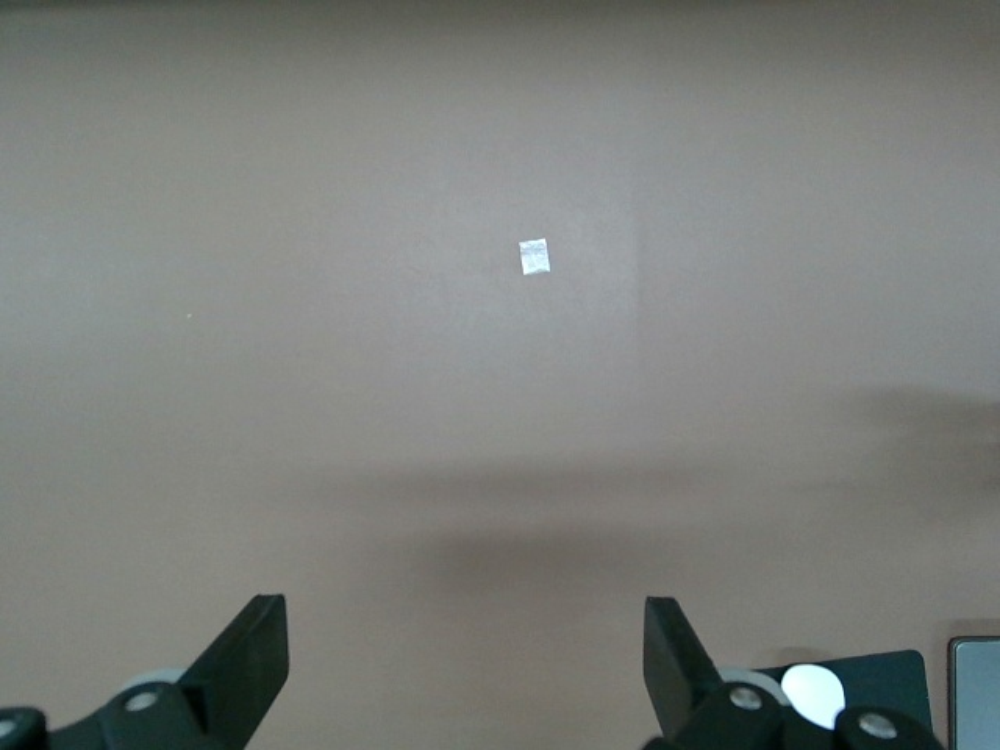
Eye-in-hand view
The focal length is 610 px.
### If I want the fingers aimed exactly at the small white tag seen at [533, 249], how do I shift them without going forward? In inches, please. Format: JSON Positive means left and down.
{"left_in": -1.4, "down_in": -5.8}

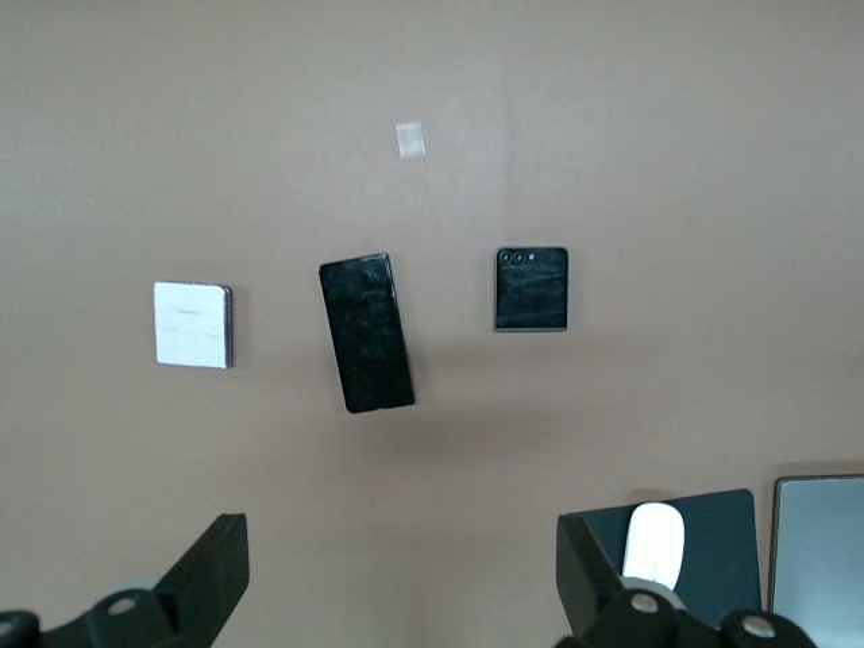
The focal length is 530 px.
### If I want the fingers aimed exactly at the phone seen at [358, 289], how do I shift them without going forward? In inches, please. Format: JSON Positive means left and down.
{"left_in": 2.7, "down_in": -2.8}

